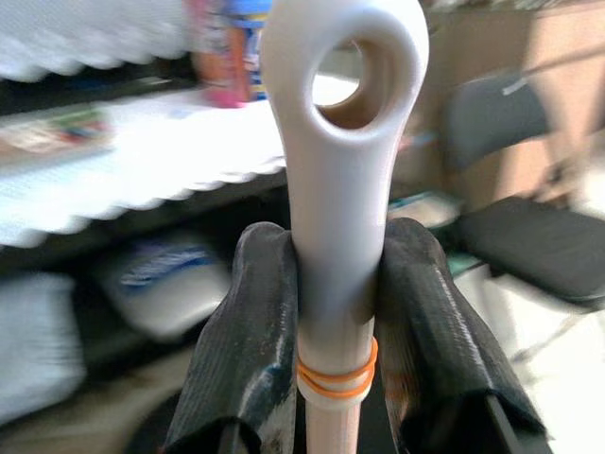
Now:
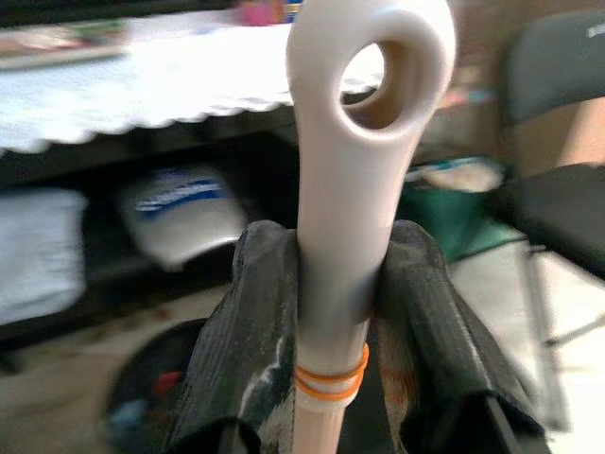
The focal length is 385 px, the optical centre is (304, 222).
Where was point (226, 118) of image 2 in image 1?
[212, 192]
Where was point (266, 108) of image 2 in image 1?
[245, 179]
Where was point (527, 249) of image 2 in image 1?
[484, 274]
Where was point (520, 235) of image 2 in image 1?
[476, 262]
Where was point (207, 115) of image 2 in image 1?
[192, 191]
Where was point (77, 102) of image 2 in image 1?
[69, 194]
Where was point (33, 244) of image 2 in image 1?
[25, 334]
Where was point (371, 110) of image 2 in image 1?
on the gripper
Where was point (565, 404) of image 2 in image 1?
[540, 414]
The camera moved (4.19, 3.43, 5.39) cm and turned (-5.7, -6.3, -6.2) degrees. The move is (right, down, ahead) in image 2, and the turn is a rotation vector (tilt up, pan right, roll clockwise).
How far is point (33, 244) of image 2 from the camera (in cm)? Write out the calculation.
Same point in image 1: (25, 334)
Lens distortion: small
Without the rotation = (25, 334) rotated by (5.7, 6.3, 6.2) degrees = (82, 262)
Parallax in x = 82 − 33 = 49 px
Pixels from centre = 82 − 304 = -222 px
Depth = (focal length × move right − pixels from centre × move ahead) / parallax = (385 × 4.19 − (-222) × 5.39) / 49 = (1613.15 − (-1196.58)) / 49 = 2809.73 / 49 = 57.3 cm
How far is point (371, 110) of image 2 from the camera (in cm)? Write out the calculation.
Same point in image 1: it moves with the camera, so can't triangulate
Depth ≈ 7.1 cm
